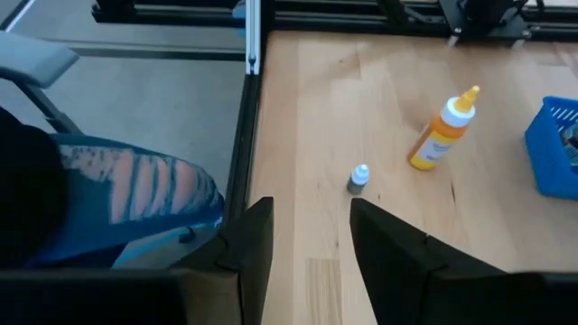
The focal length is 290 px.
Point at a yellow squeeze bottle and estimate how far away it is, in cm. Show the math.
Position in the image: (444, 131)
Edge pixels: (435, 117), (459, 138)
Size in pixels = sqrt((459 - 435)^2 + (138 - 117)^2) = 32 px
Real size: about 3.1 cm
Distance = focal length * real size / size in pixels = 290 * 3.1 / 32 = 28.1 cm
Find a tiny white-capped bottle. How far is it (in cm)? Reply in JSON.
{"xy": [359, 174], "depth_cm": 30.6}
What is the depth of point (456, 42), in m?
0.482
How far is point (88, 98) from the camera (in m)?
1.470
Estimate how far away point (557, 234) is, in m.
0.315
